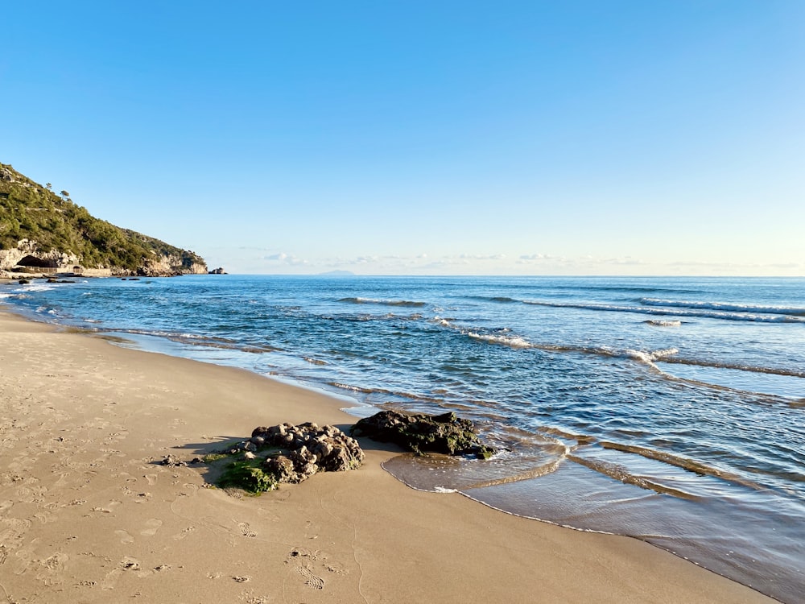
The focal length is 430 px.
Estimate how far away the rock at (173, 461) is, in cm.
552.7
